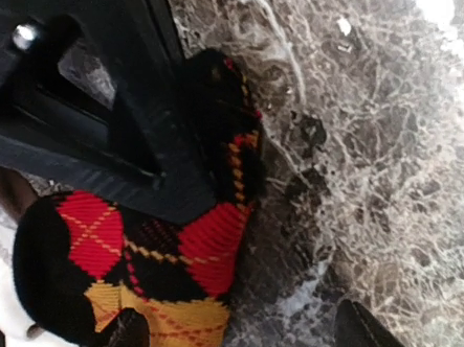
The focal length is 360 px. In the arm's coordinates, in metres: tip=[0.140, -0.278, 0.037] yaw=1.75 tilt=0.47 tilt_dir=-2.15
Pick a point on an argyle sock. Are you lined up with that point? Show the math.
Argyle sock: at (92, 257)
Going straight down, the gripper lands at: (268, 282)
Error right in the image ≈ -0.068 m
Error up in the image ≈ 0.003 m
Image right, in the arm's axes = (cos(yaw), sin(yaw)) = (cos(1.75), sin(1.75)) = (-0.178, 0.984)
Image up, in the arm's axes = (-sin(yaw), cos(yaw)) = (-0.984, -0.178)
Move = error right × image right + error up × image up = -0.068 × (-0.178, 0.984) + 0.003 × (-0.984, -0.178) = (0.009, -0.067) m
New position = tip + move = (0.140, -0.278) + (0.009, -0.067) = (0.149, -0.345) m
Length of the move = √(0.009² + (-0.067)²) = 0.068 m
Lined up (within 0.02 m)? 0.068 ≥ 0.02, so no
